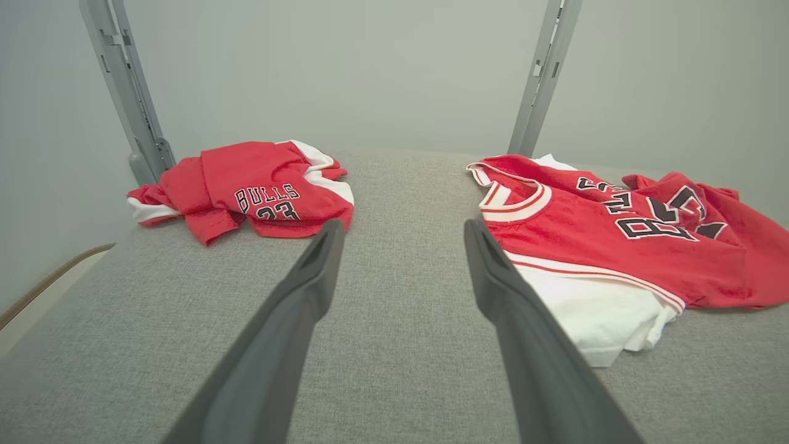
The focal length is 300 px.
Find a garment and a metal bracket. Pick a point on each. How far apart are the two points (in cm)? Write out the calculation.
Garment: pixel (267, 182), depth ~ 32.0 cm
Metal bracket: pixel (151, 159), depth ~ 78.5 cm
Difference in the image plane ~ 52.1 cm
Depth difference = 78.5 - 32.0 = 46.5 cm
Distance = sqrt(difference in the image plane**2 + depth difference**2) = sqrt(52.1**2 + 46.5**2) = 69.8 cm
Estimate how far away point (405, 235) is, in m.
0.315
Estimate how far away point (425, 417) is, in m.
0.190
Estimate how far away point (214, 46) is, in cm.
70.2
